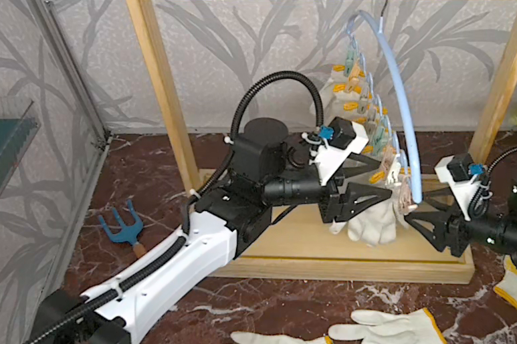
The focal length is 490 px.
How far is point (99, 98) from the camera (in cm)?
118.5
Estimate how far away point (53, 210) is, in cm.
106.2
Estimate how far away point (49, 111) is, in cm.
105.4
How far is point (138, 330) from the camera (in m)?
0.473
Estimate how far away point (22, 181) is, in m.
0.958
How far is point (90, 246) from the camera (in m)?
1.027
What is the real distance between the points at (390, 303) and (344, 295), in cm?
8.9
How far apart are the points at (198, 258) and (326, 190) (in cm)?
20.1
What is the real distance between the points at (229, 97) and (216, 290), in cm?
48.0
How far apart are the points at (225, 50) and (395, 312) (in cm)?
66.5
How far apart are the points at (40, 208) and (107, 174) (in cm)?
17.5
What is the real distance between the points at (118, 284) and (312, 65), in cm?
77.3
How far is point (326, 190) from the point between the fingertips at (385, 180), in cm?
10.6
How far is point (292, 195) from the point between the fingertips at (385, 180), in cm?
14.5
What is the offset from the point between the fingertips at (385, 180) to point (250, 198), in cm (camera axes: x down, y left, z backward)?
2.2, 18.8, 7.9
